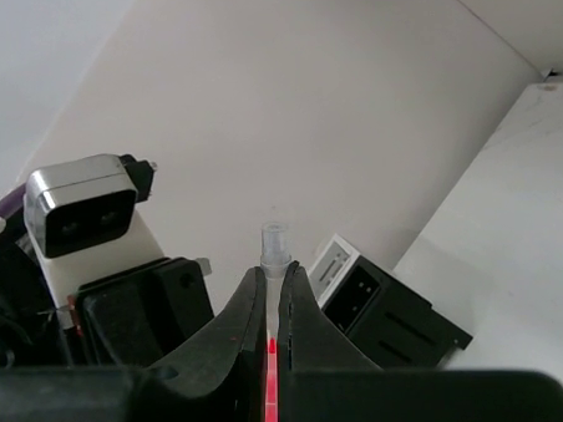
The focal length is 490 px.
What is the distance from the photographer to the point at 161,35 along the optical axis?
0.72 meters

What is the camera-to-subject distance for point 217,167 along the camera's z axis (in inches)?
29.99

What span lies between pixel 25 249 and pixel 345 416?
0.29m

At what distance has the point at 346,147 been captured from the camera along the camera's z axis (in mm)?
781

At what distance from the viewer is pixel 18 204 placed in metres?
0.27

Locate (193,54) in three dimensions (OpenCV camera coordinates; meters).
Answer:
(-0.128, -0.230, 0.726)

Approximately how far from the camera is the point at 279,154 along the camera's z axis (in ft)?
2.53

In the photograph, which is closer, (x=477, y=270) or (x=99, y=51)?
(x=477, y=270)

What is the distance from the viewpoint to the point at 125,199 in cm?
23.2

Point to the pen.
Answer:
[272,372]

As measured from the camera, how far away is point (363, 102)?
77.1 cm

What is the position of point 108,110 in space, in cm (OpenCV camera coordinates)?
(-25.2, -14.8, 72.7)

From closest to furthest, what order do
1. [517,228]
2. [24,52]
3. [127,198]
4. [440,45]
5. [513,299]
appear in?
[127,198] → [513,299] → [517,228] → [24,52] → [440,45]

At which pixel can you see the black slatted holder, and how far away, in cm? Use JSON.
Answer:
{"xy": [407, 329], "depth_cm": 53.6}

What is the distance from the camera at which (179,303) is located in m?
0.24

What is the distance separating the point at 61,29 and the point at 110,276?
59.2 cm

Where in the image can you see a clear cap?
(274, 242)

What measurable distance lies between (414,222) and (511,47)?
1.059 ft

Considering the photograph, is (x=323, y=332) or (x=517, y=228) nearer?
(x=323, y=332)

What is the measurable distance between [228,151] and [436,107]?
34.1cm
